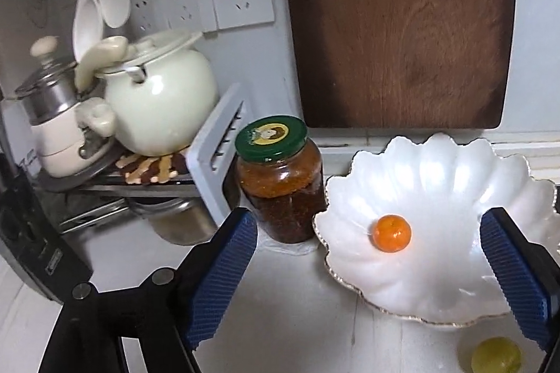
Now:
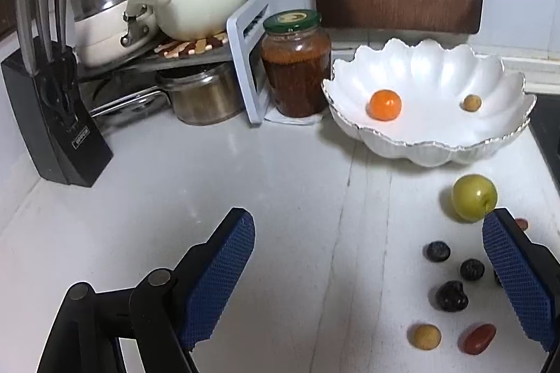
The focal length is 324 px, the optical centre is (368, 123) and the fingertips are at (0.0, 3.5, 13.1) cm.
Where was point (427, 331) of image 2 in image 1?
out of view
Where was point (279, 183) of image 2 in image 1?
[275, 337]
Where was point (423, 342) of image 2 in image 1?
out of view
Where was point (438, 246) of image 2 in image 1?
out of view
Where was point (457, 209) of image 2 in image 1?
out of view
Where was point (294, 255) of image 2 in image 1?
out of view
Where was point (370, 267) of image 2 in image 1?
out of view
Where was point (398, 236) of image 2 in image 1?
out of view
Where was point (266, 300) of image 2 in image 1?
out of view
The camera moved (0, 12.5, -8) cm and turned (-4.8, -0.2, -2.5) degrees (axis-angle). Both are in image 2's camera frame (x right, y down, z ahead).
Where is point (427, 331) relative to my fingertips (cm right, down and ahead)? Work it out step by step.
In image 1: out of view, so can't triangulate
Depth ≈ 20.8 cm
Right of the camera ≈ 4.5 cm
Down from the camera ≈ 15.9 cm
Offset = (right, down, depth) − fingertips = (4.5, 15.9, 20.8) − (0.0, 3.5, 13.1) = (4.5, 12.4, 7.7) cm
Would the fingertips close on that exact spot? no
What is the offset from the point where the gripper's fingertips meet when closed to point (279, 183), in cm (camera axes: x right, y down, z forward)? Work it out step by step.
In image 1: (275, 337)
Lens distortion: too large to triangulate
Depth ≈ 37.2 cm
Right of the camera ≈ -10.6 cm
Down from the camera ≈ 7.1 cm
Offset = (right, down, depth) − fingertips = (-10.6, 7.1, 37.2) − (0.0, 3.5, 13.1) = (-10.6, 3.6, 24.1) cm
Would the fingertips close on that exact spot? no
